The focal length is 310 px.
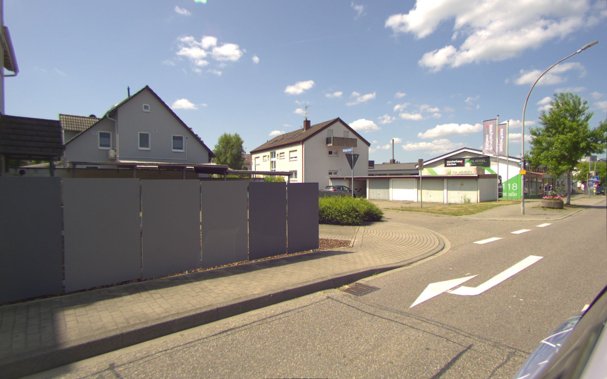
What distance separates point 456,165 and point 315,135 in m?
17.5

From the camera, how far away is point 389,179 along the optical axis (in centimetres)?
3243

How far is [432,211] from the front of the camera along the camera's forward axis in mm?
18302

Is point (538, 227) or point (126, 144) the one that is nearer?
point (538, 227)

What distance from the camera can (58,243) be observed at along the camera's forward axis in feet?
12.8

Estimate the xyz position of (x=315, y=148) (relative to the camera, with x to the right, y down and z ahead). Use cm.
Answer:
(222, -485, 4230)

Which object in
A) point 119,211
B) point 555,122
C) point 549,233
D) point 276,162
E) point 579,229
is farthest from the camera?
point 276,162

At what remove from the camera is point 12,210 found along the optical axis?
3645 millimetres

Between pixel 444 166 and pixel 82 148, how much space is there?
34.3m

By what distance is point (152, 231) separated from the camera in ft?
15.2

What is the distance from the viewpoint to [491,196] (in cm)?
2786

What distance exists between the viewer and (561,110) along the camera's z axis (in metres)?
23.2

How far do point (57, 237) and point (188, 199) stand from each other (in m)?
1.72

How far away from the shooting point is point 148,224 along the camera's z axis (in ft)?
15.1

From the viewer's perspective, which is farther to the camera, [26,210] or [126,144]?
[126,144]

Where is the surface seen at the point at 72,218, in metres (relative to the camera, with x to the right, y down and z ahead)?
(-2.91, 0.40, 4.02)

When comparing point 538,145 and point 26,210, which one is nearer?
point 26,210

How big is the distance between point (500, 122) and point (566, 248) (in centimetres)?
2248

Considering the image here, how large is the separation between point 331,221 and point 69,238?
9.20 meters

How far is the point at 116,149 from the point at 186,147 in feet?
17.9

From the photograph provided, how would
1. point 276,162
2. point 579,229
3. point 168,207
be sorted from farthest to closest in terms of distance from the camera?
point 276,162
point 579,229
point 168,207

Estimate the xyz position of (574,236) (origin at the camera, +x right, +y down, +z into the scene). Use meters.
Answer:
(8.13, 1.45, 9.26)

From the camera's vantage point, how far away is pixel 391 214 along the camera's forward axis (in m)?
16.8
